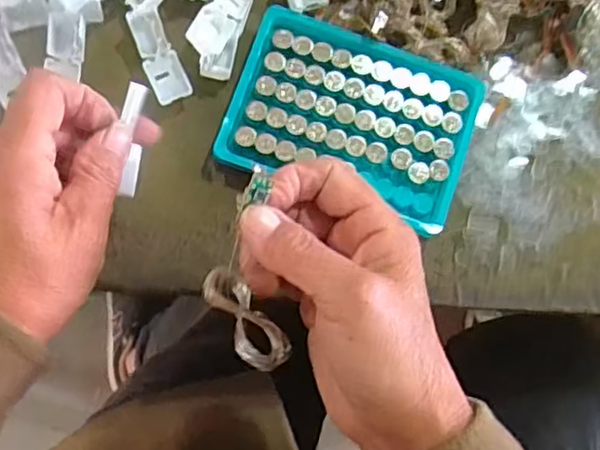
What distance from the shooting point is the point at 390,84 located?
13.81 inches

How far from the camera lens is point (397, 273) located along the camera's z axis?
0.258 meters

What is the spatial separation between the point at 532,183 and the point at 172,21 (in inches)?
8.76

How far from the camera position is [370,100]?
13.73 inches

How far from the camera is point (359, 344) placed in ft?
0.794

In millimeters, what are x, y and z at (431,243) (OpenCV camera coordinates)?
(73, 11, 353)

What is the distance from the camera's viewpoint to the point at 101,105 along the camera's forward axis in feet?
0.943

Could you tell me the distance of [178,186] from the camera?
348 mm

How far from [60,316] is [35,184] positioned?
0.055 m

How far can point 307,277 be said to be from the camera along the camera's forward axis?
250 mm

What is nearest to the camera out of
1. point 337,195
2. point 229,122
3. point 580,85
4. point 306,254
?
point 306,254

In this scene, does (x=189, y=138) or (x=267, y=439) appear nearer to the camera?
(x=189, y=138)

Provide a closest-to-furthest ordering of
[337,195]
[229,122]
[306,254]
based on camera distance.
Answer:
[306,254] < [337,195] < [229,122]

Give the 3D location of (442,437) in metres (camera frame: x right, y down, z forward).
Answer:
(0.055, 0.083, 0.243)

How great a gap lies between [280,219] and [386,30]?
0.538 ft

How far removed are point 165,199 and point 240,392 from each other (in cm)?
16.2

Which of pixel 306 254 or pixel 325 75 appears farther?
pixel 325 75

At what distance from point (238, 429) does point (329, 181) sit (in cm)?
20.7

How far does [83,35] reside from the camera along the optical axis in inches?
13.66

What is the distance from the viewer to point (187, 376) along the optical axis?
1.469 feet

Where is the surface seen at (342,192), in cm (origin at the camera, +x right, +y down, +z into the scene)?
(1.8, -1.4, 27.6)

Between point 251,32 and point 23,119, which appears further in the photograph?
point 251,32

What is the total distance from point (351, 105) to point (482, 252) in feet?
0.357
